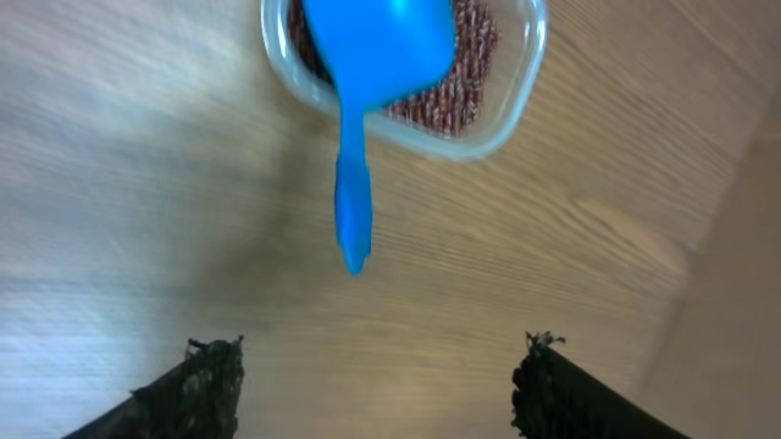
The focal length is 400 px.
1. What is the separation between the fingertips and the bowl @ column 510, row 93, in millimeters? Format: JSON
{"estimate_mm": 206}
